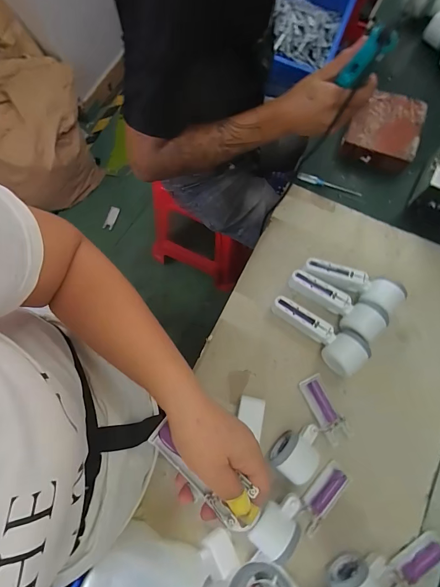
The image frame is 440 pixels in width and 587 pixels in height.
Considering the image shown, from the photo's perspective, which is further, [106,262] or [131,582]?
[131,582]

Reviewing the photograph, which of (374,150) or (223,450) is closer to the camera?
(223,450)

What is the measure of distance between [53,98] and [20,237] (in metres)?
1.190

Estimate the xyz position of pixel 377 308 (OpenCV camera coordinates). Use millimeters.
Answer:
(253, 25, 540)

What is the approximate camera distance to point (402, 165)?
0.641 m

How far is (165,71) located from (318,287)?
0.422 meters

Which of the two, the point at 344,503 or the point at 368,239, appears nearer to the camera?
the point at 344,503

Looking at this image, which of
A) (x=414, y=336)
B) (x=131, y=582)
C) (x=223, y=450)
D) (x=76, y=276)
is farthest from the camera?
(x=414, y=336)

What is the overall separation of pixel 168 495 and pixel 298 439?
0.210 m

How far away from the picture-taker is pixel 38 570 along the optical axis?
178 millimetres

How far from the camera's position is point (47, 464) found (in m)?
0.186

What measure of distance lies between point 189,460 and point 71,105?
1350 mm

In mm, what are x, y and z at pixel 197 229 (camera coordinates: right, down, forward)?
(-88, -240, 1247)

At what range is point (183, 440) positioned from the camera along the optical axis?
0.267 meters

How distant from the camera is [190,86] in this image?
22.25 inches

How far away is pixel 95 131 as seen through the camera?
1476mm

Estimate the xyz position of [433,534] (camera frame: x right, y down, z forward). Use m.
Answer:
(0.305, 0.346, 0.477)

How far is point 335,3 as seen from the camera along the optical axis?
1153mm

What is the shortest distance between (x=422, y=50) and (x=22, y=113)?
1.213 m

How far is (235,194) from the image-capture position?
31.64 inches

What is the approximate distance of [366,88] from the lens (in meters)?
0.466

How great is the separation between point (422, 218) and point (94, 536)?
2.311ft

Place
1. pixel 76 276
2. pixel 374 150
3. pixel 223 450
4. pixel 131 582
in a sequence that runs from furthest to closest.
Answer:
pixel 374 150, pixel 131 582, pixel 76 276, pixel 223 450
